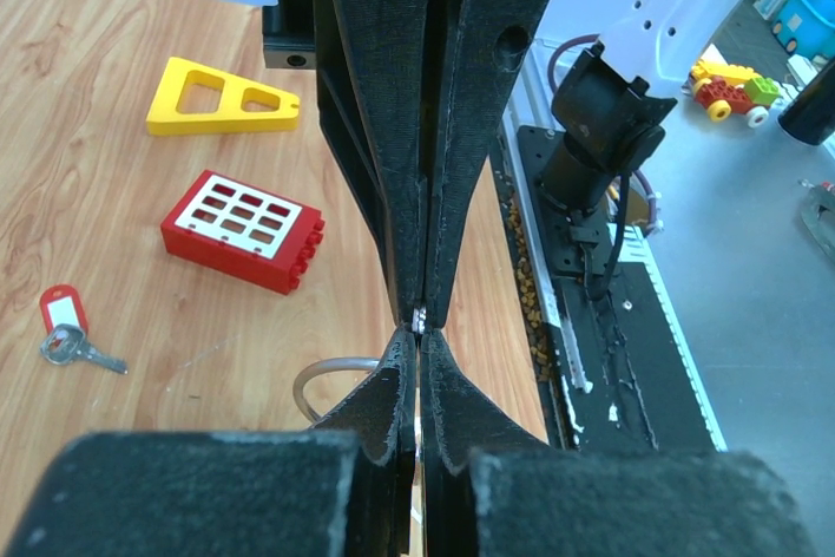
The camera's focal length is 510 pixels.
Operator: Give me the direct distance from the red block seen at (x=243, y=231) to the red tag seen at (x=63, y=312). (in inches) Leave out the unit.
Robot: 4.9
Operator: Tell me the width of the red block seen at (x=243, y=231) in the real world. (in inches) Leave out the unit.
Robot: 2.7
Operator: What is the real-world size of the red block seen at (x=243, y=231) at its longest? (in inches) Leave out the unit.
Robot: 4.1
